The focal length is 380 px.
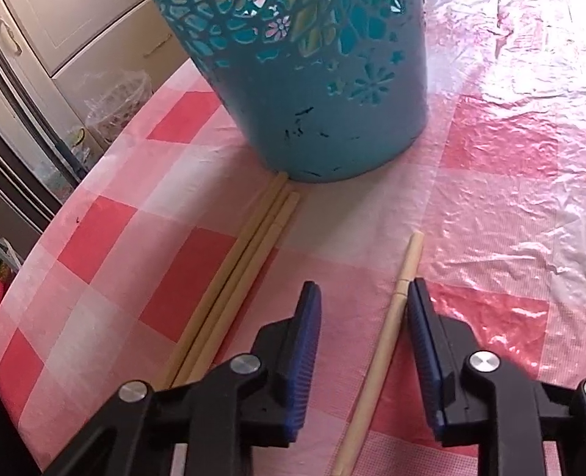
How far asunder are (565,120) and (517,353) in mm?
121

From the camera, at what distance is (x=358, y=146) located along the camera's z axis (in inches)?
6.27

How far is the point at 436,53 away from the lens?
20.9cm

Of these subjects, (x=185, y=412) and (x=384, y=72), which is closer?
(x=185, y=412)

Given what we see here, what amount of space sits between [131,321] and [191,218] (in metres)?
0.064

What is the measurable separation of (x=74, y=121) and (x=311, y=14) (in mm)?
1158

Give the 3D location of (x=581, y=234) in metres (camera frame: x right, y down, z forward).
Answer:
(0.108, 0.001, 0.111)

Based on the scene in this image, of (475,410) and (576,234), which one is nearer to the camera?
(475,410)

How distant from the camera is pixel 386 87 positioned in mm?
140

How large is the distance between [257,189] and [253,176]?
0.036ft

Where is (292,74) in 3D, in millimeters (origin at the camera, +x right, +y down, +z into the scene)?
(-2, -59, 127)

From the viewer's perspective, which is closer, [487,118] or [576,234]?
[576,234]

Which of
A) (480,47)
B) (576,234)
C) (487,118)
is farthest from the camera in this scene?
(480,47)

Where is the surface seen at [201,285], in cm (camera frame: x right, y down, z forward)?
(-4.3, 2.2, 16.9)

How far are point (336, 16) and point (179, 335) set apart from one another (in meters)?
0.141

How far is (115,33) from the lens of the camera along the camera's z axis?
3.304 feet

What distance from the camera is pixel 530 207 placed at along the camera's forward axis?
128mm

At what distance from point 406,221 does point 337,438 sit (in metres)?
0.089

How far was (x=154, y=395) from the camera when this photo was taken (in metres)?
0.078

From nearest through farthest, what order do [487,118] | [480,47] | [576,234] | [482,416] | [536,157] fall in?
[482,416]
[576,234]
[536,157]
[487,118]
[480,47]

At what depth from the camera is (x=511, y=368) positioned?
7.0 cm

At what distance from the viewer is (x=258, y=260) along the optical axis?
0.166 m

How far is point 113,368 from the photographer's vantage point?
15.9 cm
